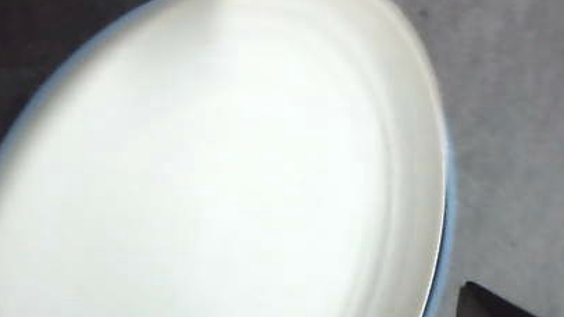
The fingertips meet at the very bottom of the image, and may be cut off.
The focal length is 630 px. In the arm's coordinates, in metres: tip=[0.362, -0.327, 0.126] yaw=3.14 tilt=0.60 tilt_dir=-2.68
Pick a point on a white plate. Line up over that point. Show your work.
White plate: at (203, 234)
Going straight down, the gripper lands at: (83, 222)
Error right in the image ~ 0.046 m
Error up in the image ~ -0.011 m
Image right, in the arm's axes = (cos(yaw), sin(yaw)) = (cos(3.14), sin(3.14)) = (-1.000, 0.002)
Image up, in the arm's axes = (-sin(yaw), cos(yaw)) = (-0.002, -1.000)
Move = error right * image right + error up * image up = 0.046 * (-1.000, 0.002) + (-0.011) * (-0.002, -1.000) = (-0.046, 0.011) m
Goal = tip + move = (0.362, -0.327) + (-0.046, 0.011) = (0.316, -0.316) m
Length of the move = sqrt((-0.046)**2 + 0.011**2) = 0.047 m
Lined up before moving (within 0.02 m)? 0.047 >= 0.02, so no
